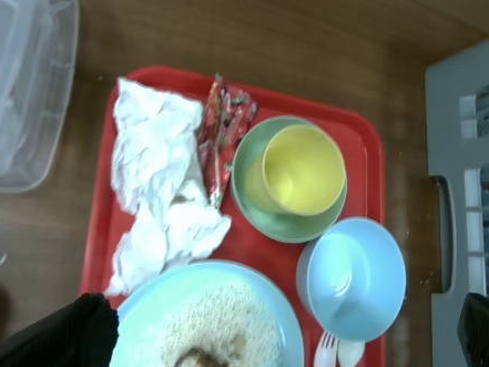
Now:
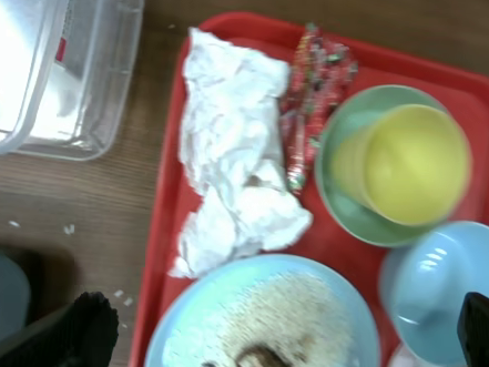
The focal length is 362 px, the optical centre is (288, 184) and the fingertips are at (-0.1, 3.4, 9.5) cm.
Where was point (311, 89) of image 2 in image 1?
[221, 124]
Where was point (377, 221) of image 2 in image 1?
[287, 223]
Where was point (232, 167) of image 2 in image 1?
[162, 185]
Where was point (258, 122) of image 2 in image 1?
[181, 149]
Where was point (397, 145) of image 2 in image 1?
[292, 159]
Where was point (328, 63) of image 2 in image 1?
[234, 105]
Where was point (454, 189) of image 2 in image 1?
[341, 186]
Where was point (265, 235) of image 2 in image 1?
[193, 245]
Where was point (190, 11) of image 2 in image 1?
[115, 66]
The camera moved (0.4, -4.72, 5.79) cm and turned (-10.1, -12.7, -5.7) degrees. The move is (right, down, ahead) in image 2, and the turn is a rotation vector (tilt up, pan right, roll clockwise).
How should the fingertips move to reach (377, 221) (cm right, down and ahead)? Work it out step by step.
In image 1: (287, 223)
Lens distortion: small
Corrected for the turn = (287, 223) rotated by (10.1, 12.7, 5.7) degrees = (368, 163)
Disparity in y = 163 − 221 = -58 px
Pixels from centre = 163 − 184 = -21 px
Depth = (focal length × move down − pixels from centre × move ahead) / disparity = (362 × (-4.72) − (-21) × 5.79) / (-58) = (-1708.64 − (-121.59)) / (-58) = -1587.05 / (-58) = 27.4 cm
Right of the camera = (x − centre x) × depth / focal length = (377 − 288) × 27.4 / 362 = 6.7 cm
Down from the camera = (y − centre y) × depth / focal length = (221 − 184) × 27.4 / 362 = 2.8 cm
From the fingertips = (right, down, depth) − fingertips = (6.7, 2.8, 27.4) − (-0.1, 3.4, 9.5) = (6.8, -0.6, 17.9) cm
Between the fingers? no
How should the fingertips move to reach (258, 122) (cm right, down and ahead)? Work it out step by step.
In image 1: (181, 149)
Lens distortion: small
Corrected for the turn = (181, 149) rotated by (10.1, 12.7, 5.7) degrees = (269, 79)
Disparity in y = 79 − 122 = -43 px
Pixels from centre = 79 − 184 = -105 px
Depth = (focal length × move down − pixels from centre × move ahead) / disparity = (362 × (-4.72) − (-105) × 5.79) / (-43) = (-1708.64 − (-607.95)) / (-43) = -1100.69 / (-43) = 25.6 cm
Right of the camera = (x − centre x) × depth / focal length = (258 − 288) × 25.6 / 362 = -2.1 cm
Down from the camera = (y − centre y) × depth / focal length = (122 − 184) × 25.6 / 362 = -4.4 cm
From the fingertips = (right, down, depth) − fingertips = (-2.1, -4.4, 25.6) − (-0.1, 3.4, 9.5) = (-2.0, -7.8, 16.1) cm
Between the fingers? no
